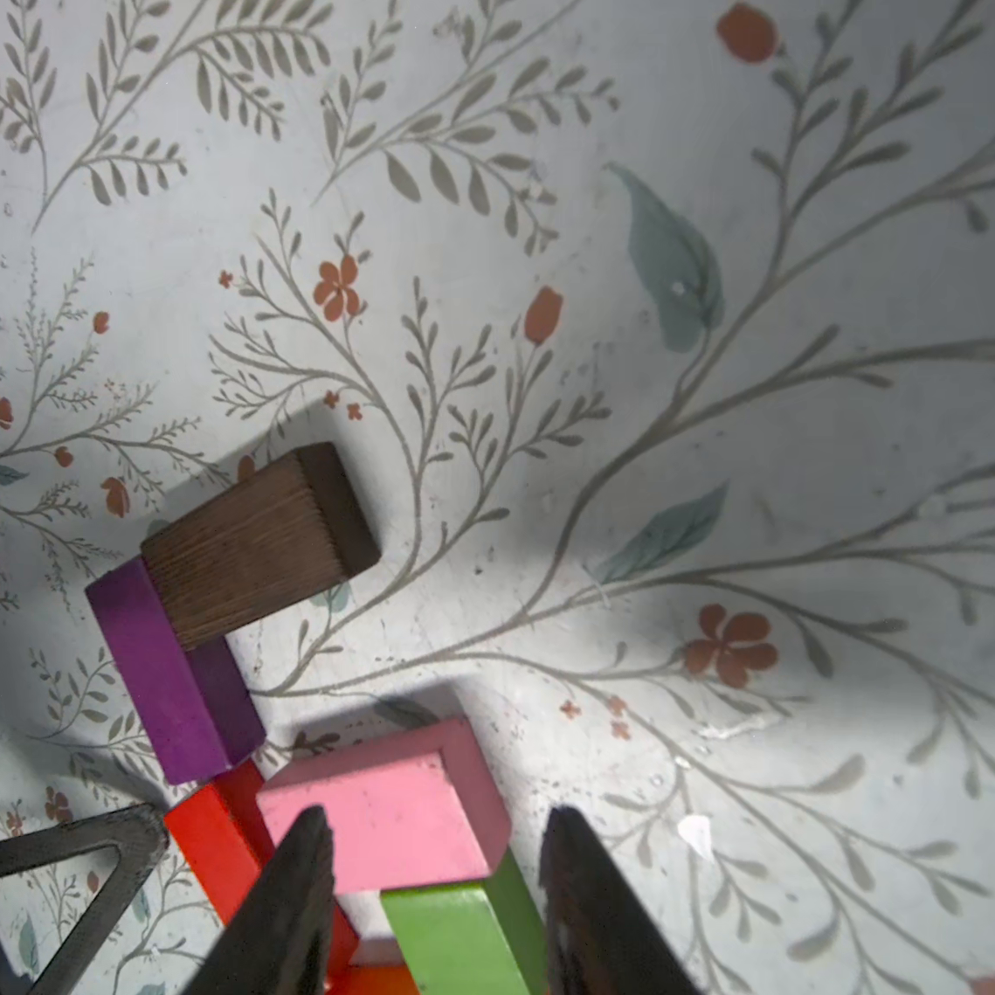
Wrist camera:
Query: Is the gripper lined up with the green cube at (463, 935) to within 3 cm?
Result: No
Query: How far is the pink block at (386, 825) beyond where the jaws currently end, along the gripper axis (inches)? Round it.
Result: Approx. 1 in.
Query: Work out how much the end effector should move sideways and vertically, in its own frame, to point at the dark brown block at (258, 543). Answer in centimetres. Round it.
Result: It's 4 cm left and 2 cm up in the gripper's frame.
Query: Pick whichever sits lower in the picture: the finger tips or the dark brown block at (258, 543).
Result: The finger tips are lower in the picture.
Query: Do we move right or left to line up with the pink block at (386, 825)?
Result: Left, judging by the image.
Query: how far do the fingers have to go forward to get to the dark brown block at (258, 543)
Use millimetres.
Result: 54 mm.
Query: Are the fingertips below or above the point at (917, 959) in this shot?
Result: In the shot, the fingertips are above the point at (917, 959).
